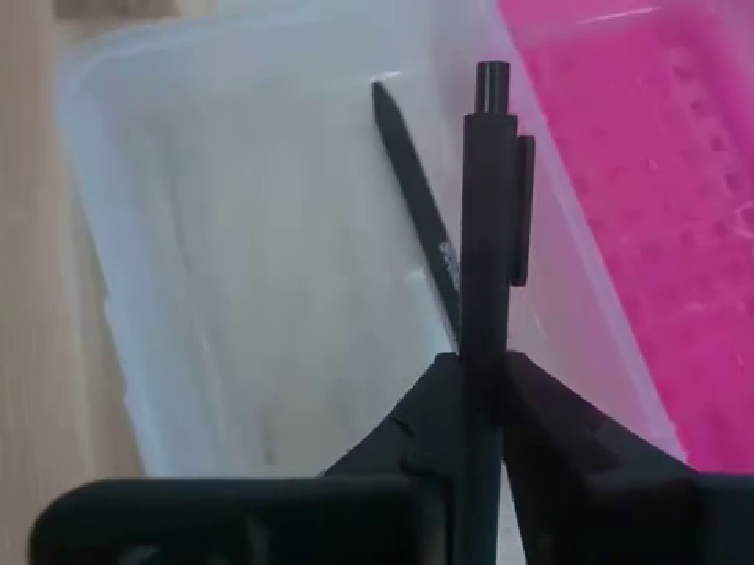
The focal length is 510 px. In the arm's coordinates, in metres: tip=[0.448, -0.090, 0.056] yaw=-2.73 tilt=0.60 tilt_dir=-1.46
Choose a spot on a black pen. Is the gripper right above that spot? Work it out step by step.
Black pen: at (490, 236)
Where the gripper would land: (420, 381)
Error right in the picture ≈ -0.003 m
Error up in the picture ≈ 0.024 m
Picture right, in the arm's axes = (cos(yaw), sin(yaw)) = (cos(-2.73), sin(-2.73)) = (-0.916, -0.400)
Picture up, in the arm's axes = (-sin(yaw), cos(yaw)) = (0.400, -0.916)
Move = error right * picture right + error up * picture up = -0.003 * (-0.916, -0.400) + 0.024 * (0.400, -0.916) = (0.012, -0.021) m
Target = tip + move = (0.448, -0.090) + (0.012, -0.021) = (0.460, -0.111) m
Length of the move = sqrt(0.012^2 + (-0.021)^2) = 0.024 m
Lined up (within 0.02 m)? 0.024 >= 0.02, so no
